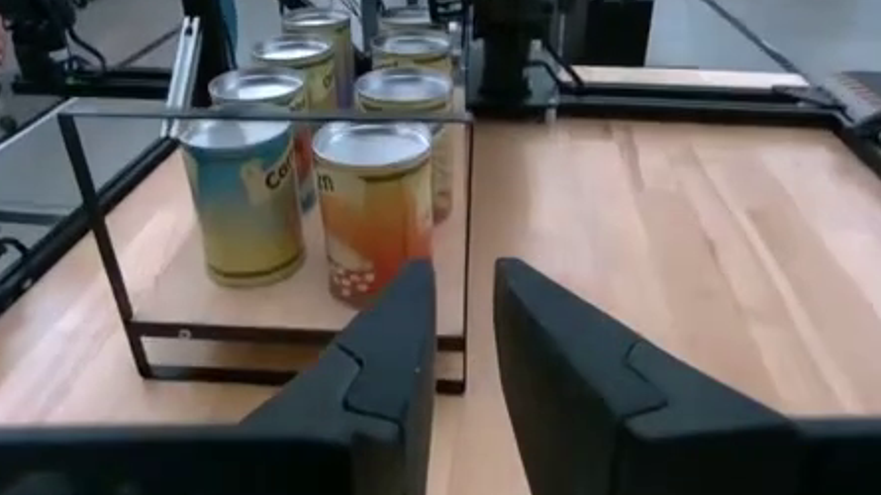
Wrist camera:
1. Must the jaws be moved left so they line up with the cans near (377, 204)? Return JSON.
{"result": true}
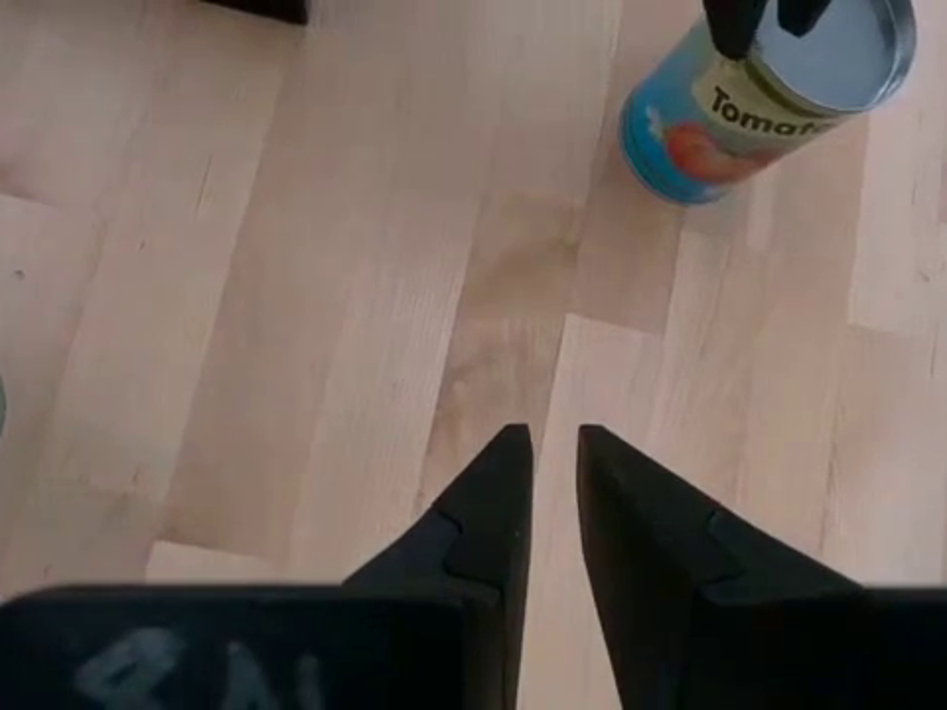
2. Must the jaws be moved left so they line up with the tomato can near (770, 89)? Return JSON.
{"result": false}
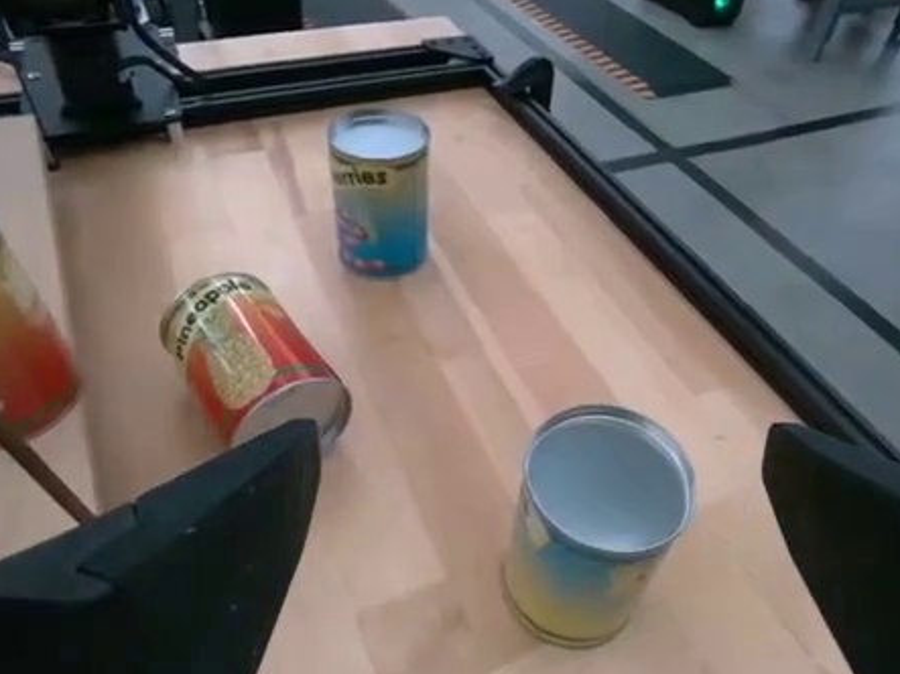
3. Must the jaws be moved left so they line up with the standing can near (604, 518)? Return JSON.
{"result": false}
